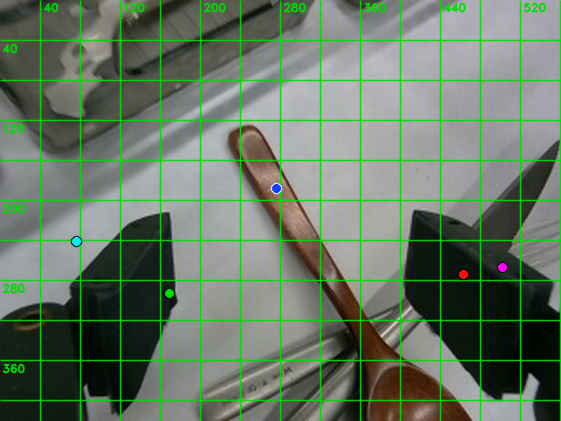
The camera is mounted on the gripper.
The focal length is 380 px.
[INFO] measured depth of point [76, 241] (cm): 14.3
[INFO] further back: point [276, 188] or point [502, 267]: point [276, 188]
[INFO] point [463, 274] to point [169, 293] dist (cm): 7.0
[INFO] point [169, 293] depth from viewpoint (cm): 9.8
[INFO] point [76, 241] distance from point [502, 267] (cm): 14.0
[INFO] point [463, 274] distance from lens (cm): 8.2
